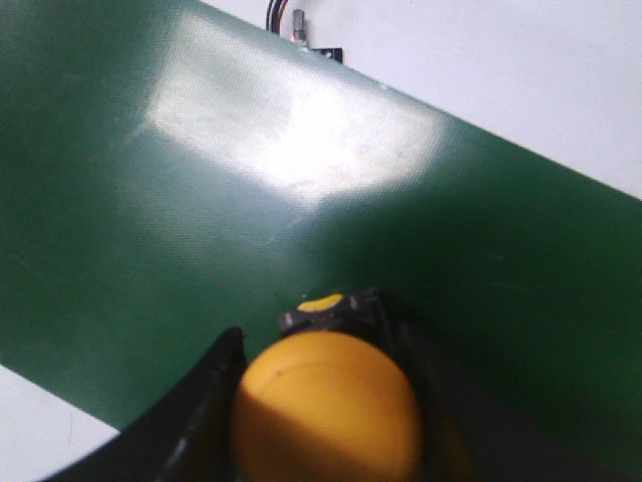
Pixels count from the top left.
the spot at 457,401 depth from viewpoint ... 8.0 centimetres
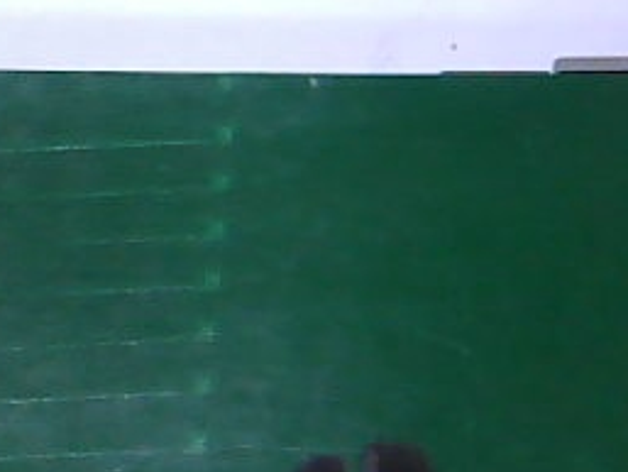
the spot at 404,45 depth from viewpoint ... 43.1 centimetres
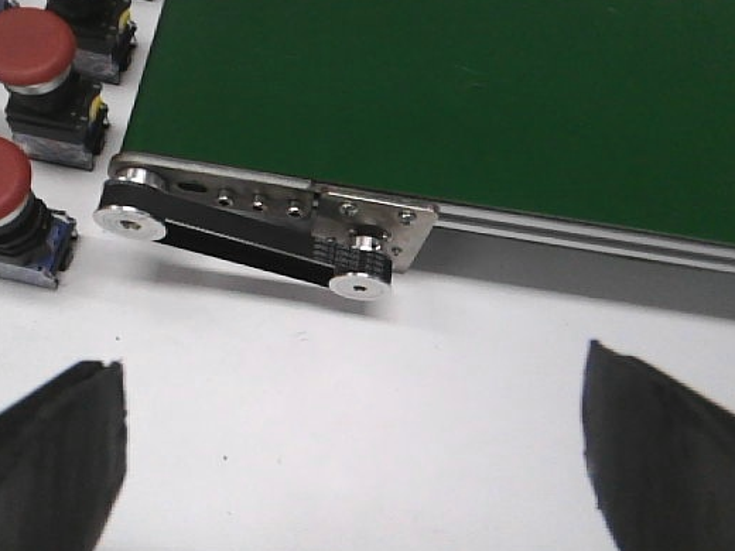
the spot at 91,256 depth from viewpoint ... 32.3 centimetres
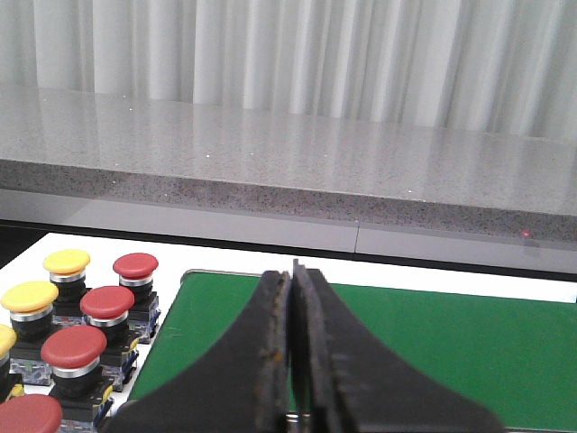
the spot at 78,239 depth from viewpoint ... 58.5 centimetres
